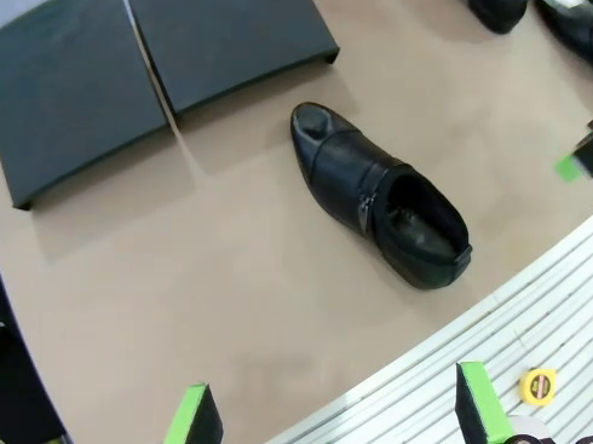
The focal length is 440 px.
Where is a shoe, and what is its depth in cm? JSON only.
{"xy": [383, 199], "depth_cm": 44.4}
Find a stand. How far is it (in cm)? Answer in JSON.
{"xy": [219, 33], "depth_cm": 46.7}
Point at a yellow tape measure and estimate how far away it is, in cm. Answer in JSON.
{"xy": [537, 387], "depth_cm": 62.5}
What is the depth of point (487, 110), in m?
0.576
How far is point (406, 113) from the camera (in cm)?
55.9
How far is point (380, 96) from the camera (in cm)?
56.1
